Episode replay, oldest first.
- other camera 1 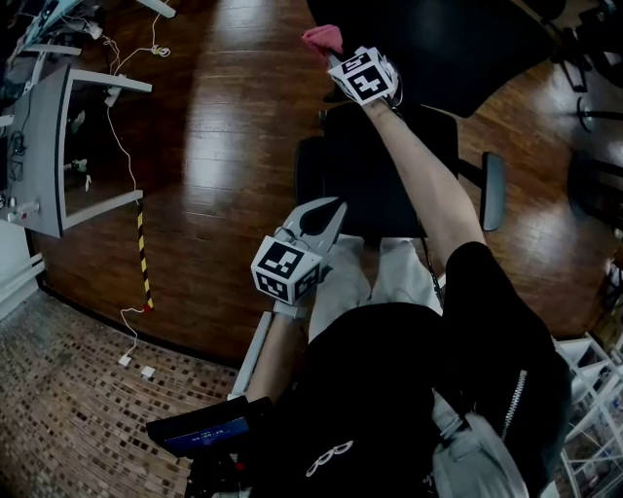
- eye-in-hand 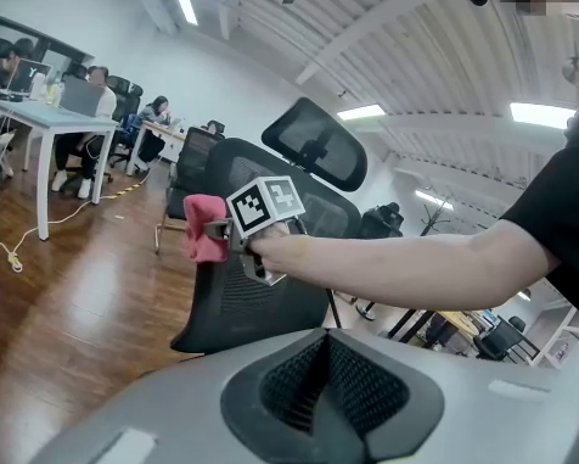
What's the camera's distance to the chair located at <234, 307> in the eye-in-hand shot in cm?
I'd estimate 42.8 cm.
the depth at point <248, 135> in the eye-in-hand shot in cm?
The camera is 342.9 cm from point <248, 135> in the eye-in-hand shot.
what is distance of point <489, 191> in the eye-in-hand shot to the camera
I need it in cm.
I'd say 211.3 cm.
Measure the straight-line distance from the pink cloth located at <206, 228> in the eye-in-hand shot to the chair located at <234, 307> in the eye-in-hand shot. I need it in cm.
About 20.6 cm.
